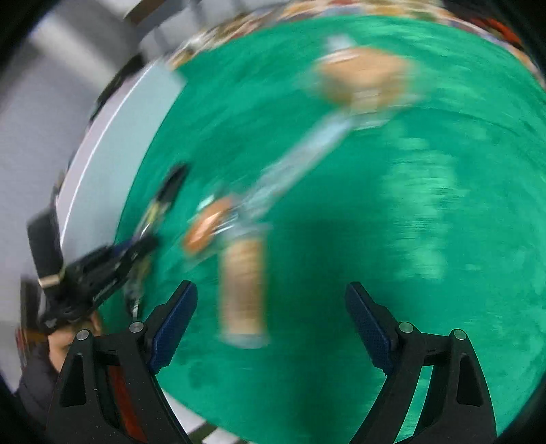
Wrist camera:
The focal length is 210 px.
Seen from the camera, pixel column 342, row 200 lies at a depth of 15.4 centimetres.
The distance between the lens and pixel column 343, row 187 is 15.6 centimetres.
In camera coordinates, pixel column 396, row 105 has a depth of 15.4 centimetres.
